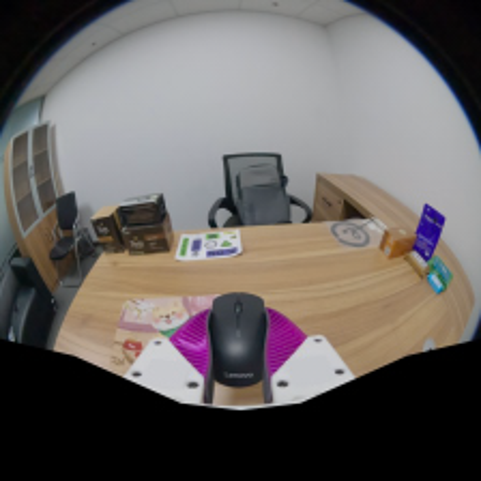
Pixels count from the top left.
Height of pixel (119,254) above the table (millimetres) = 0
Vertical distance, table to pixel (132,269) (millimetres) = 0
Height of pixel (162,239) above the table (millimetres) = 48
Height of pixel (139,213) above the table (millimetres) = 138
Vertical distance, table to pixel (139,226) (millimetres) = 97
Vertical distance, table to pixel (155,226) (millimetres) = 93
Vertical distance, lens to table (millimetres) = 338
